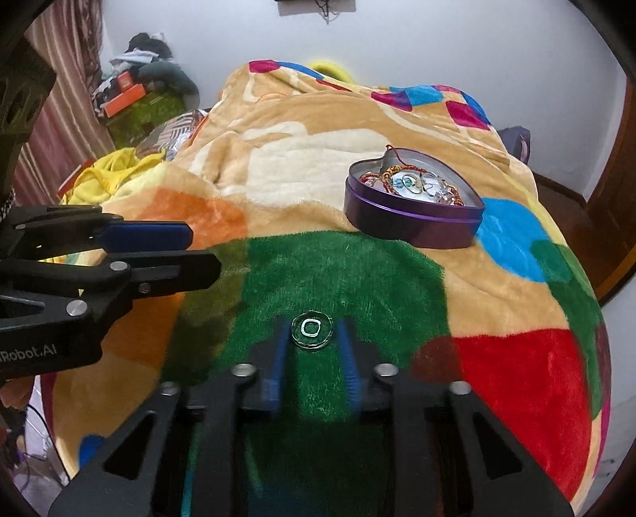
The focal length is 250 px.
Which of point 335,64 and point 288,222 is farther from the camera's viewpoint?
point 335,64

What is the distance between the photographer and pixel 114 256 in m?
0.075

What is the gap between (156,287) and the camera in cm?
8.2

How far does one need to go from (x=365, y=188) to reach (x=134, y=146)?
5.894ft

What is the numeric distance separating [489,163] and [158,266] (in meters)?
0.352

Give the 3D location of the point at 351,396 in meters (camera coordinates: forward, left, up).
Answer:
(0.073, -0.014, -0.044)

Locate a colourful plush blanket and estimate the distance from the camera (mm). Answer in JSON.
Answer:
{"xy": [497, 302], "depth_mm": 112}

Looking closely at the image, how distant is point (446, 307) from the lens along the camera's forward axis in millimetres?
118

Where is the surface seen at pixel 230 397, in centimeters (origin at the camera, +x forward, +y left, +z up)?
(6.5, 2.4, -4.1)

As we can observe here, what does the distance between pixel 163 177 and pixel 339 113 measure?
0.227 m

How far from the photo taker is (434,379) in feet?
0.316

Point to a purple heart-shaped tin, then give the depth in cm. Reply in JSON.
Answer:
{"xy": [413, 223], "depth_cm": 14.1}

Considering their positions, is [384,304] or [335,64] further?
[335,64]

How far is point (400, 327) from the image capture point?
11.8 centimetres

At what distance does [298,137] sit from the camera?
10.61 inches

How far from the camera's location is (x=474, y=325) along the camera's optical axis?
108mm

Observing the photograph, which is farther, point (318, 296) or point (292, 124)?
point (292, 124)

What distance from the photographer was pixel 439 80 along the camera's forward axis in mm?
906

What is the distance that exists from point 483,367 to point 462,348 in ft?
0.053
